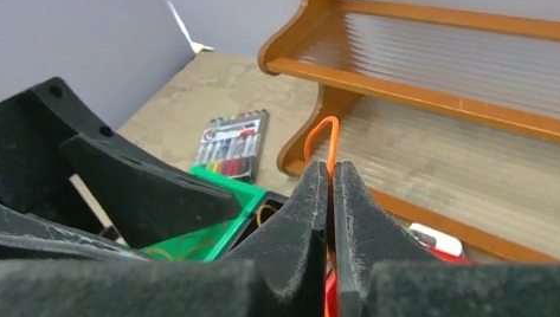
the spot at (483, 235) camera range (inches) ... 19.4
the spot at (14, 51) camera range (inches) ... 32.2
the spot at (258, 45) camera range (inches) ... 35.9
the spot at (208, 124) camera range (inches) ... 31.7
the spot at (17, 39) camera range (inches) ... 32.0
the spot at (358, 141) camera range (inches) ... 26.7
